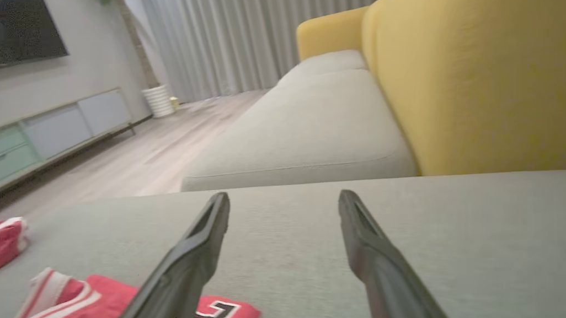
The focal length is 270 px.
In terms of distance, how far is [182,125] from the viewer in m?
2.824

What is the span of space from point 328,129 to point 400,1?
1.381 feet

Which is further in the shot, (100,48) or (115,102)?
(100,48)

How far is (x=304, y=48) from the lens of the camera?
9.071 feet

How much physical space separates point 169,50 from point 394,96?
3.924m

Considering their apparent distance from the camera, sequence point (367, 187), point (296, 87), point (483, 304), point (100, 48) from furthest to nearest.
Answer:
point (100, 48) > point (296, 87) > point (367, 187) > point (483, 304)

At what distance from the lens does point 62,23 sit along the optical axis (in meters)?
2.624

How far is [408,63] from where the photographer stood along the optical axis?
2.122 ft

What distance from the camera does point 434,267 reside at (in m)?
0.229

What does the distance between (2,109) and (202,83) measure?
2.351 metres

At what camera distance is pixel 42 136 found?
199.7cm

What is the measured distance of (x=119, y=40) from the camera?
128.83 inches

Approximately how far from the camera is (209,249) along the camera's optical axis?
0.082m

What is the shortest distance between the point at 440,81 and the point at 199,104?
3.698 meters

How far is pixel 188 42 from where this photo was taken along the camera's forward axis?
151.77 inches

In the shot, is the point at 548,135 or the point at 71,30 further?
the point at 71,30

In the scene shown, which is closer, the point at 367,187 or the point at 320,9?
the point at 367,187

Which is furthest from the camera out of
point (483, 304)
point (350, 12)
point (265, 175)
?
point (350, 12)

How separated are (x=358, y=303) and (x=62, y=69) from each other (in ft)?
11.004

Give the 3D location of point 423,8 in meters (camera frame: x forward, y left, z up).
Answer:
(0.518, -0.261, 0.279)

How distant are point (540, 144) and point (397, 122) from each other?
15.58 inches

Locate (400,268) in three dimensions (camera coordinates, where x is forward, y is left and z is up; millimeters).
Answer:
(70, -31, -29)

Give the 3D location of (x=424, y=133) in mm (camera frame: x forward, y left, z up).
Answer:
(541, -279, 51)
